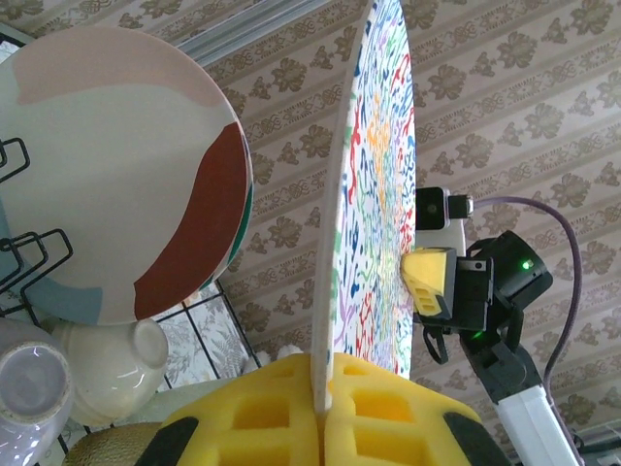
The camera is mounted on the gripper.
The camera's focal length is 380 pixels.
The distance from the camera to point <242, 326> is 814mm.
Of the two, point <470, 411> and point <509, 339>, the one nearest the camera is point <470, 411>.
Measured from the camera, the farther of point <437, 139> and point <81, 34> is point <437, 139>.
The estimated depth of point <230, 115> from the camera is 316mm.
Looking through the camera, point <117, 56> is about 316mm away.
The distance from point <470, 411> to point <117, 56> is 365mm.
